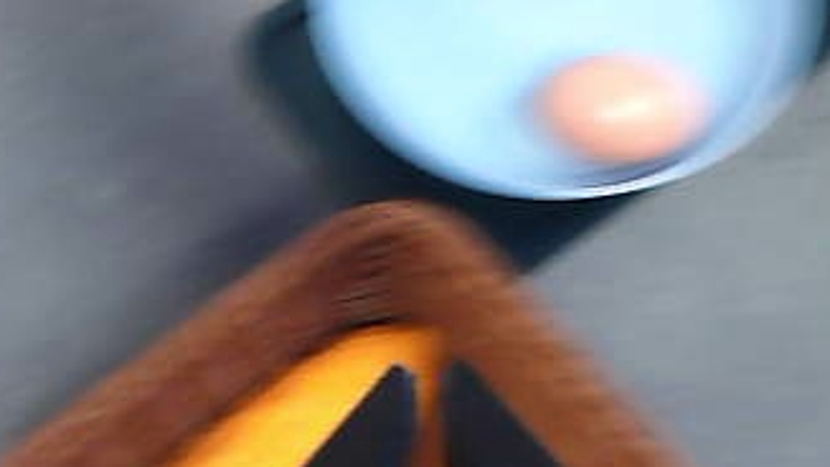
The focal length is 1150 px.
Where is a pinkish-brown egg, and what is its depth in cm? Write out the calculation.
Location: (618, 105)
Edges: (624, 54), (624, 163)
Size in pixels = 163 − 54 = 109 px
True size ≈ 4.3 cm
Depth = focal length × true size / size in pixels = 1150 × 4.3 / 109 = 45.4 cm
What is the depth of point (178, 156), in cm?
49.7
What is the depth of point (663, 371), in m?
0.44
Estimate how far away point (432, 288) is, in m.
0.41
